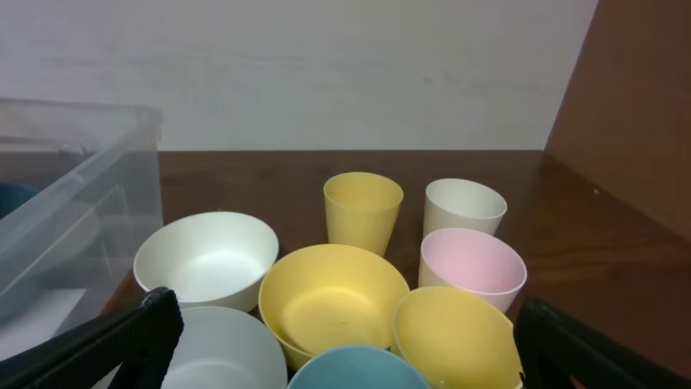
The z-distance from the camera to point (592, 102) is 59.9 cm.
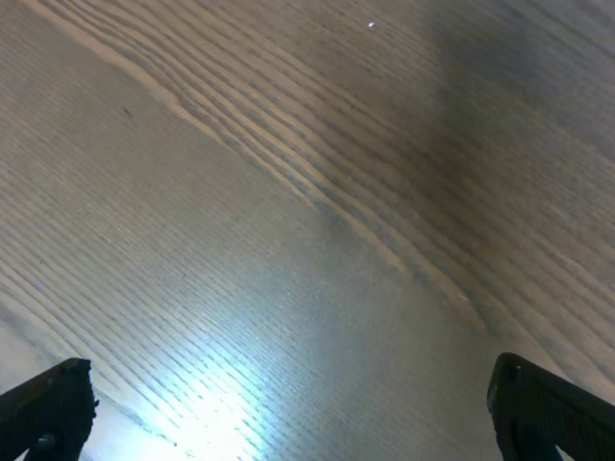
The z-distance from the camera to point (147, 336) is 28.1 cm.
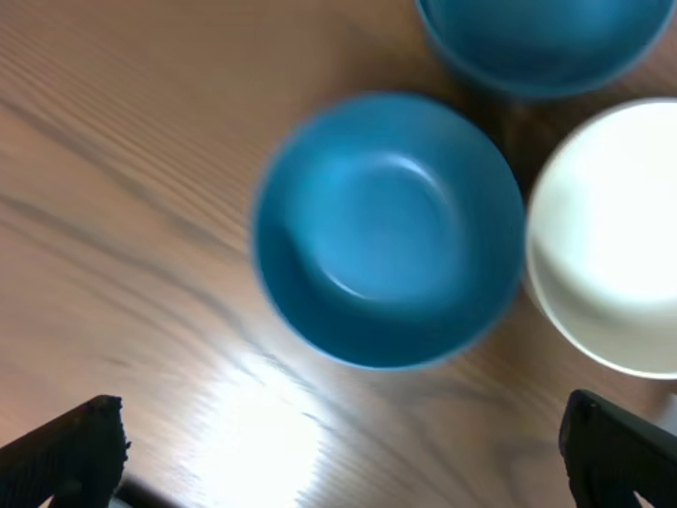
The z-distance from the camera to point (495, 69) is 33.1 cm.
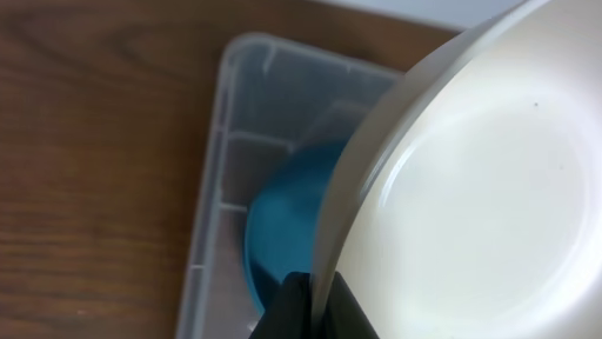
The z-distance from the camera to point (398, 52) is 48.7 cm.
